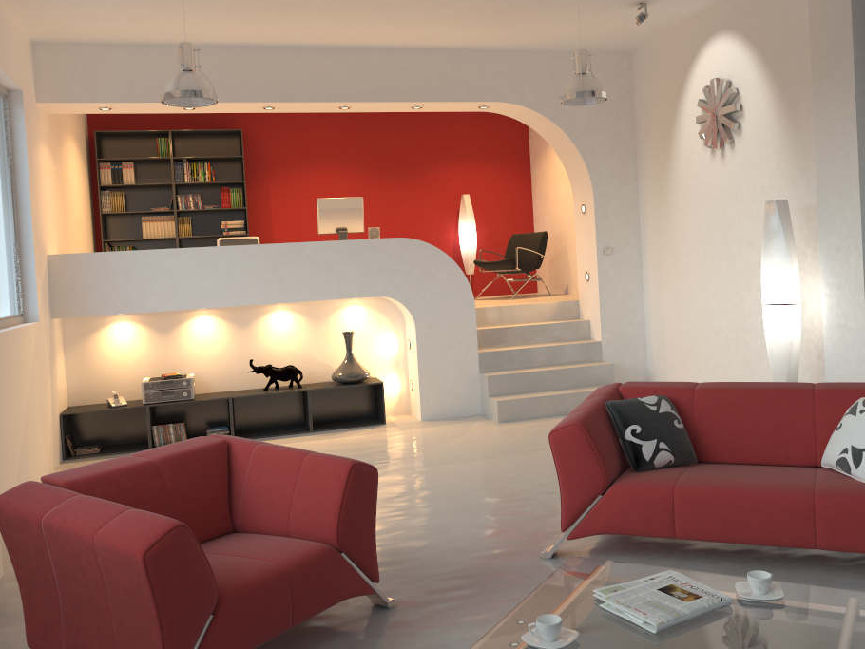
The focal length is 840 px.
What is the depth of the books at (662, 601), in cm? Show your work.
Edge pixels: (594, 590), (731, 602)
Actual span ≈ 46.0 cm
Apparent span = √((731 − 594)² + (602 − 590)²) = 138 px
Distance = focal length × actual span / apparent span = 840 × 46.0 / 138 = 280.0 cm
